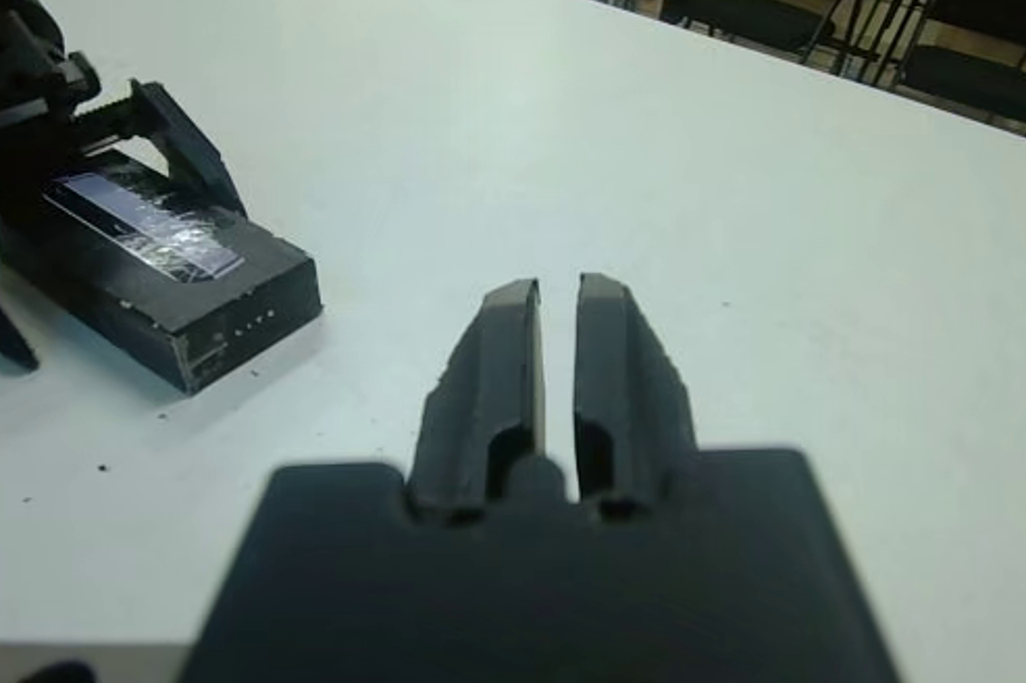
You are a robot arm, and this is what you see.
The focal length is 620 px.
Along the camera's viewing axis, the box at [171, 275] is 196 millimeters out.
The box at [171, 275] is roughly 59 millimeters across.
